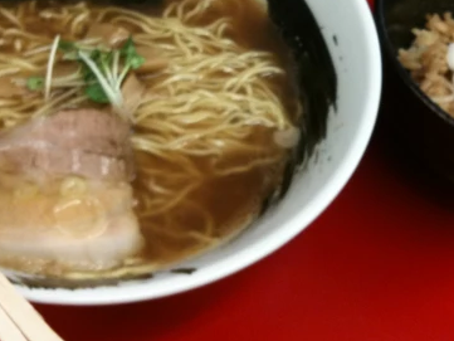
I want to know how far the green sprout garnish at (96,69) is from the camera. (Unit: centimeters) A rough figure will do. Maybe 49 cm.
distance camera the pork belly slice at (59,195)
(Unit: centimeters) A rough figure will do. 44 cm.
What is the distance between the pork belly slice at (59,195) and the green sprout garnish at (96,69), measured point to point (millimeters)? Roughly 65 mm.
